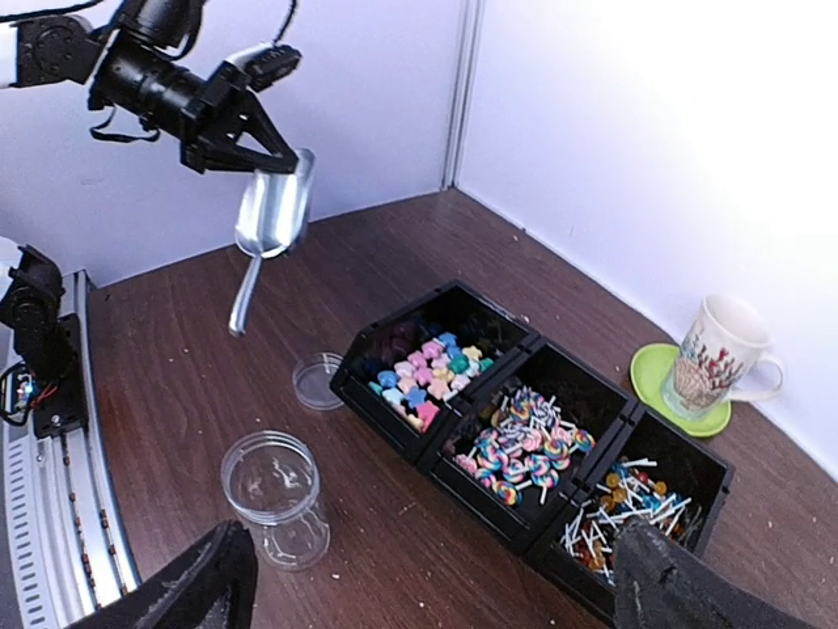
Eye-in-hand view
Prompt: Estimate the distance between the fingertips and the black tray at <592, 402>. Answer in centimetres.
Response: 37.0 centimetres.

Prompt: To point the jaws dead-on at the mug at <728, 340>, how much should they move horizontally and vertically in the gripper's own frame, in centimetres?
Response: Right 30.7 centimetres, down 9.2 centimetres.

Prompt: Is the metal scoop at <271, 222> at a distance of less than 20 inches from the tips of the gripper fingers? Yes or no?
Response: Yes.

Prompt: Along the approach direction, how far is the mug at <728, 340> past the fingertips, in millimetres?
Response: 276 millimetres.

